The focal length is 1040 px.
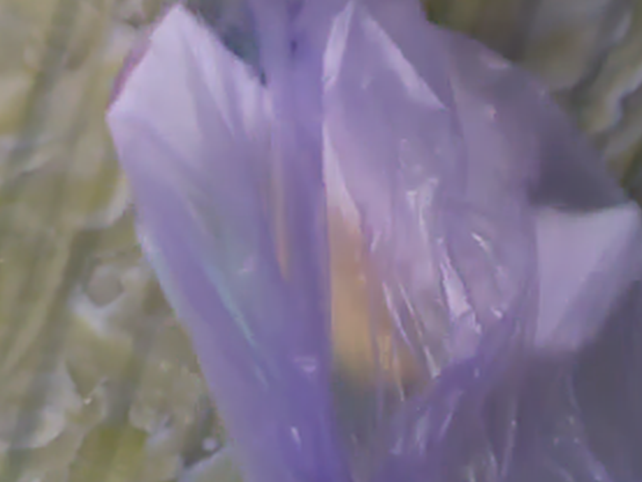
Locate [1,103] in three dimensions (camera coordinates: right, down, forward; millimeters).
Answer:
(-147, -63, 488)

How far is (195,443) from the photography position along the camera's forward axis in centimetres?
52.3

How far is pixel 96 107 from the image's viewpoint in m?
0.491

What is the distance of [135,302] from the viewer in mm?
508

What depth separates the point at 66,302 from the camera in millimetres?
506

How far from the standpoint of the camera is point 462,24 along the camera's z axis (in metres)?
0.494

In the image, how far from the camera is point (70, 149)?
1.619ft

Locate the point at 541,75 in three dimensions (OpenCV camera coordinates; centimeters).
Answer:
(10.5, -7.9, 50.0)

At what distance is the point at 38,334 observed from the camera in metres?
0.509

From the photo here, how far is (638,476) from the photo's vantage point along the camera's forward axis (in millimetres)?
489

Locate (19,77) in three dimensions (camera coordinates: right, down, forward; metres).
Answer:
(-0.138, -0.075, 0.487)

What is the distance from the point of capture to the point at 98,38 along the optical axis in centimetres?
48.5
